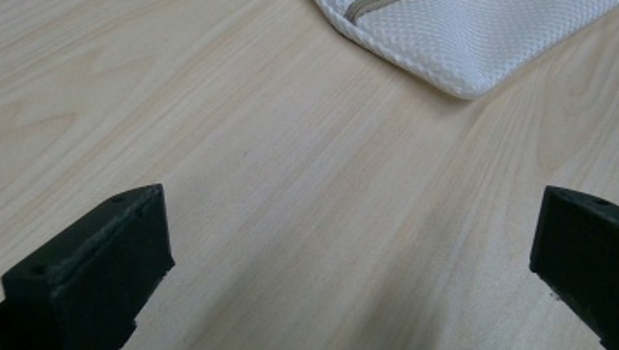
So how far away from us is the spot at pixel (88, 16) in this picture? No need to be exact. I'd say 18 cm.
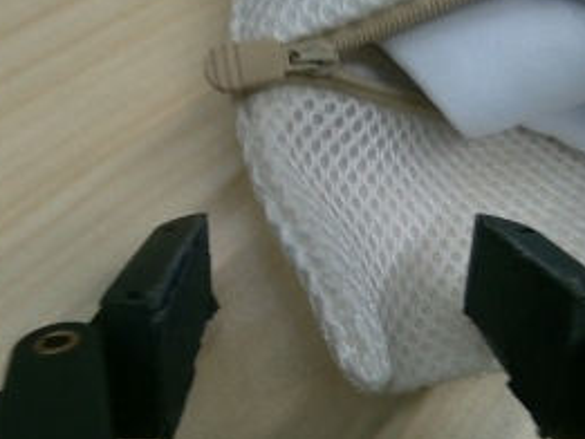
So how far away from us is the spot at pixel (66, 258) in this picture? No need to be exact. I'd say 11 cm.
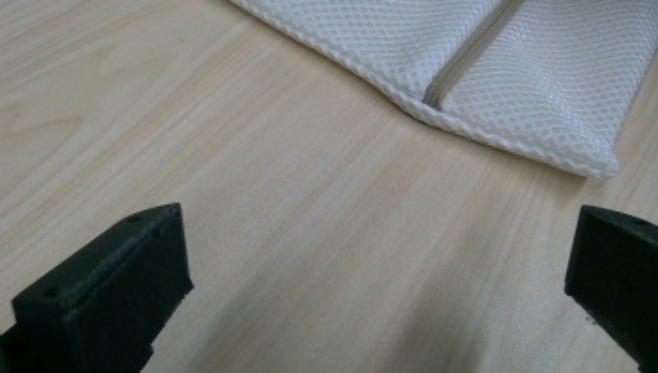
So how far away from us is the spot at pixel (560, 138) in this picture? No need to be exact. I'd say 15 cm.
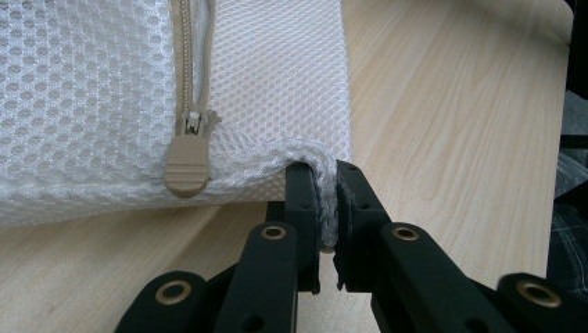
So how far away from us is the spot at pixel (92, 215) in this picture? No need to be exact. I'd say 10 cm.
